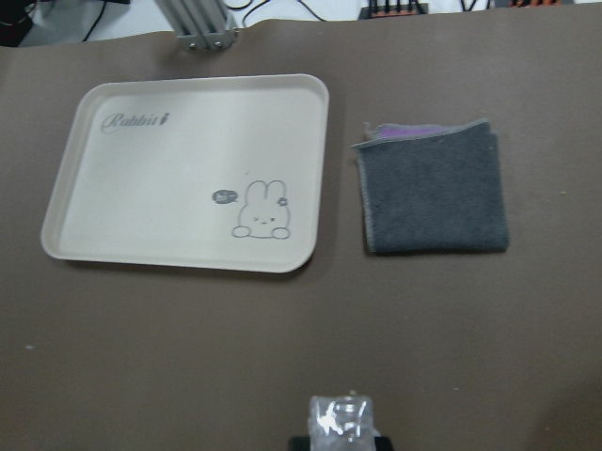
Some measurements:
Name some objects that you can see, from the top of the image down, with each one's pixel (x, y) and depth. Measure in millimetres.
- white rectangular tray: [218, 173]; 478 mm
- dark gray folded cloth: [440, 189]; 402 mm

